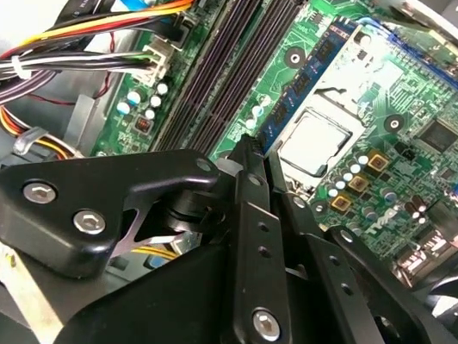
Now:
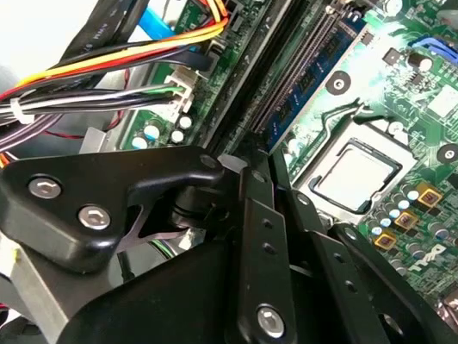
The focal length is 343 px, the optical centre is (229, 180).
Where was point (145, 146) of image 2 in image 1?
[127, 112]
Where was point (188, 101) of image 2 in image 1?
[163, 68]
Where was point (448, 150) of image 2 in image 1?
[393, 120]
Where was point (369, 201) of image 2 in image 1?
[326, 165]
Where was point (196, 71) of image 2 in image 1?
[172, 44]
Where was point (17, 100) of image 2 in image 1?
[17, 57]
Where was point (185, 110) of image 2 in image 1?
[160, 77]
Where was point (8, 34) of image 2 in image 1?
[10, 9]
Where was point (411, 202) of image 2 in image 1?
[362, 166]
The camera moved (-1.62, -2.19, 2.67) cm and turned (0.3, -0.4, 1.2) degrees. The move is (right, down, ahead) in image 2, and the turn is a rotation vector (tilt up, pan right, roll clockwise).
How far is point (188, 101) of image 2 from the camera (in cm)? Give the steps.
Match in image 1: (163, 68)
Lens distortion: small
With the camera's turn undone = (163, 68) rotated by (-0.3, 0.4, -1.2) degrees = (163, 72)
Shift in y = 72 - 101 = -29 px
Pixels from centre = 72 - 180 = -108 px
Depth = (focal length * move down - pixels from centre * move ahead) / shift = (343 * (-2.19) - (-108) * 2.67) / (-29) = (-751.17 - (-288.36)) / (-29) = -462.81 / (-29) = 16.0 cm
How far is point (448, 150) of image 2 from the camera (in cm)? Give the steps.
Match in image 1: (393, 120)
Lens distortion: small
With the camera's turn undone = (393, 120) rotated by (-0.3, 0.4, -1.2) degrees = (395, 118)
Shift in x = 395 - 448 = -53 px
Pixels from centre = 395 - 229 = 166 px
Depth = (focal length * move right - pixels from centre * move ahead) / shift = (343 * (-1.62) - 166 * 2.67) / (-53) = (-555.66 - 443.22) / (-53) = -998.88 / (-53) = 18.8 cm
